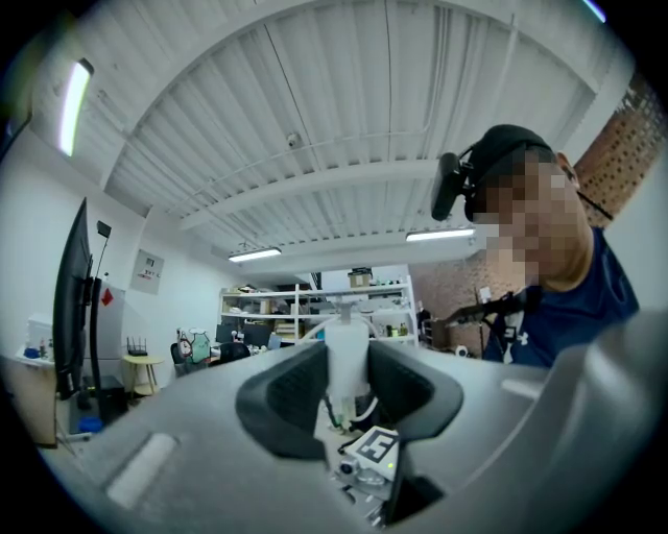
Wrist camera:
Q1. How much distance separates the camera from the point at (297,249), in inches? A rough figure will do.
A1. approximately 124 in

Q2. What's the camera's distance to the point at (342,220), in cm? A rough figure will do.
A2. approximately 248 cm

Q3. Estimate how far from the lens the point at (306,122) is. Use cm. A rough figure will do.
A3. approximately 105 cm

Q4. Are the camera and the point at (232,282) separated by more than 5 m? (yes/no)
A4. no

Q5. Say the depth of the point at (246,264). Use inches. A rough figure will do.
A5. approximately 146 in

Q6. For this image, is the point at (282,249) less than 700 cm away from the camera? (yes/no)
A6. yes

